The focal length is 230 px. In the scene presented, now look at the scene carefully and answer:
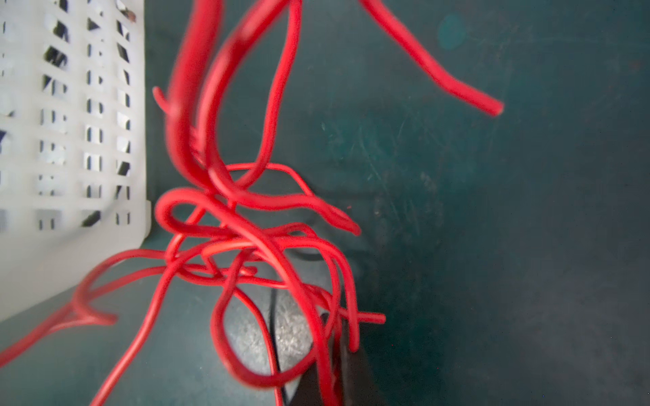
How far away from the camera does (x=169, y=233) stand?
0.124 meters

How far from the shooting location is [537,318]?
0.087 metres

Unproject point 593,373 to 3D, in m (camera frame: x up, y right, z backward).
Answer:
(-0.061, 0.093, -0.082)

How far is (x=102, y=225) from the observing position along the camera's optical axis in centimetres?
9.9

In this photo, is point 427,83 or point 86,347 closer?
point 427,83

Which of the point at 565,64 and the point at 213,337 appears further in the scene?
the point at 213,337

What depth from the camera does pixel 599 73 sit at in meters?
0.087

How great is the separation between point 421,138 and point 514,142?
1.40 inches

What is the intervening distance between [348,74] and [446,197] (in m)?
0.069

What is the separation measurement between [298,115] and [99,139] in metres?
0.090

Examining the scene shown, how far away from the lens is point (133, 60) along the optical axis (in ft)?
0.400

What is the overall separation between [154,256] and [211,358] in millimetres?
58

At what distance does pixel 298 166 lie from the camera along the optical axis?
0.365ft

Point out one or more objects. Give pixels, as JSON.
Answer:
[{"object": "red knot", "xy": [246, 239]}]

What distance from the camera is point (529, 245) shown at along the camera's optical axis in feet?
0.291

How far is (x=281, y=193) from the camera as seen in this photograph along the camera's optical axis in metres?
0.112

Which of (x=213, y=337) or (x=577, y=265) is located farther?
(x=213, y=337)

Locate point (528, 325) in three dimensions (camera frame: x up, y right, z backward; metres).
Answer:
(-0.047, 0.074, -0.087)
